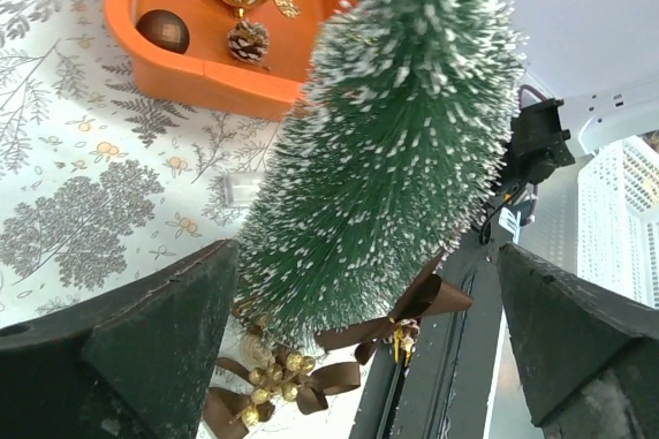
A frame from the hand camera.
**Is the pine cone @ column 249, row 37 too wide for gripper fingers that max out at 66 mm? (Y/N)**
N

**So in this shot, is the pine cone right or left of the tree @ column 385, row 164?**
left

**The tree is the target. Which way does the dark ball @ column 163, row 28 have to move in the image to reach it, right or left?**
right

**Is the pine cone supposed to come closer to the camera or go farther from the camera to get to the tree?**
closer

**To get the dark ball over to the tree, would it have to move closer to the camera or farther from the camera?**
closer

